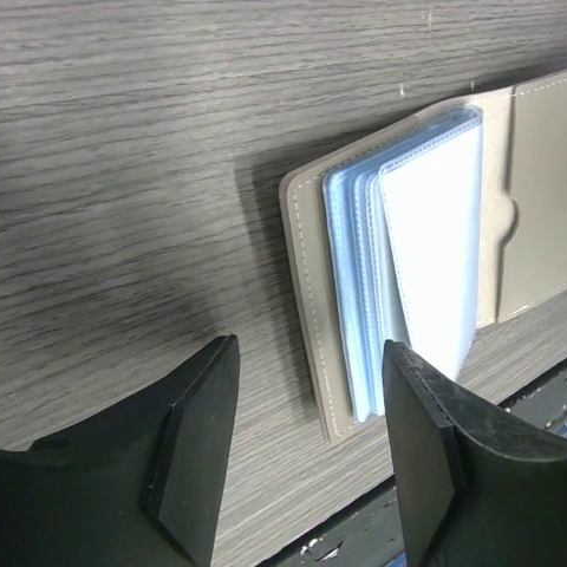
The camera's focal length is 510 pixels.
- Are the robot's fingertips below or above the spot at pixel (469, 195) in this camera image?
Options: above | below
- below
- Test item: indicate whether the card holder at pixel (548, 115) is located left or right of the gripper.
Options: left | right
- right
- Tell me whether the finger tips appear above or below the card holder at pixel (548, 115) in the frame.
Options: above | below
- below
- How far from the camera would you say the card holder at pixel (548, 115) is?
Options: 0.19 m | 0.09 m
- 0.19 m
